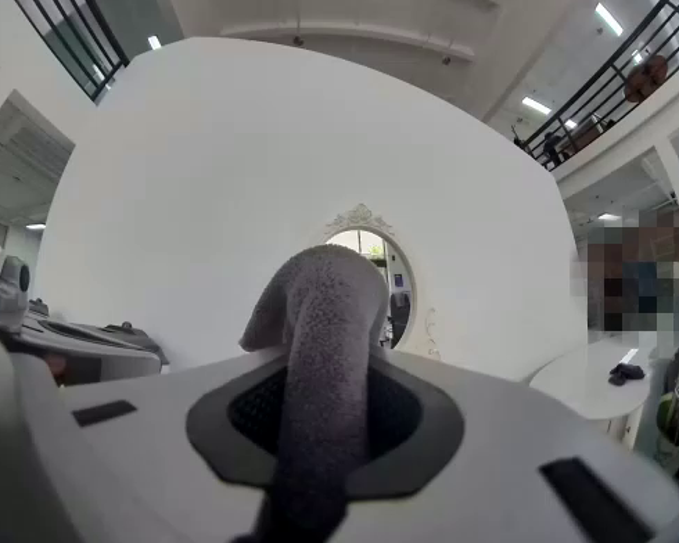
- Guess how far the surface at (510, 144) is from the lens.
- Approx. 114.1 cm
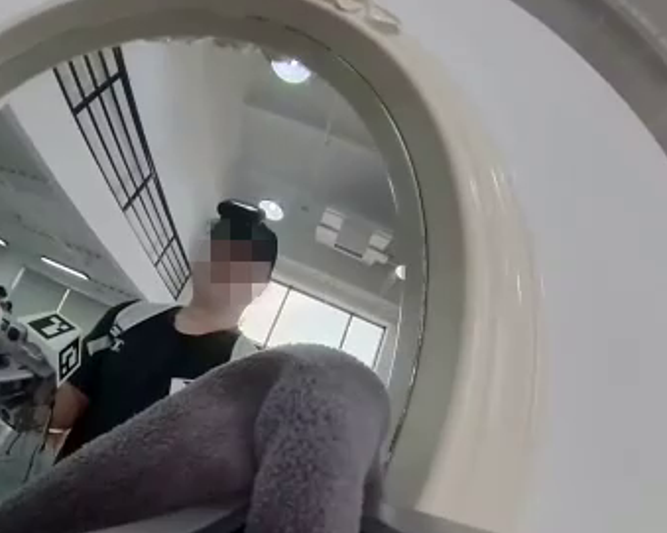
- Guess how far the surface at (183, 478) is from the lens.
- Approx. 8.2 cm
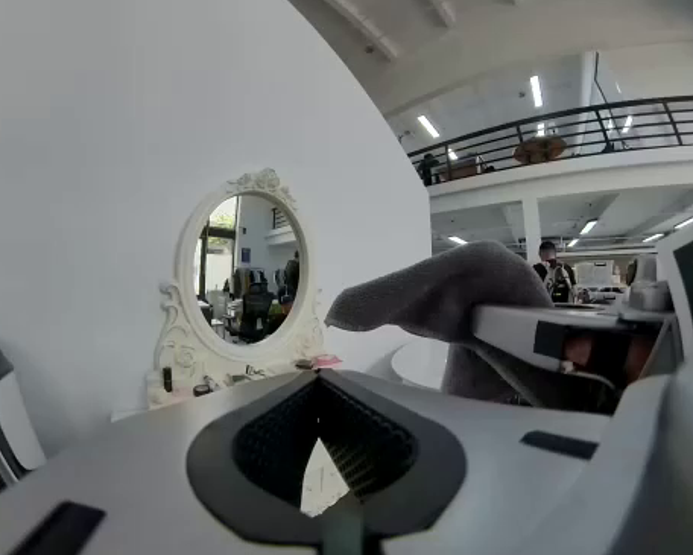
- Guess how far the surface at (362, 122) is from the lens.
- Approx. 126.5 cm
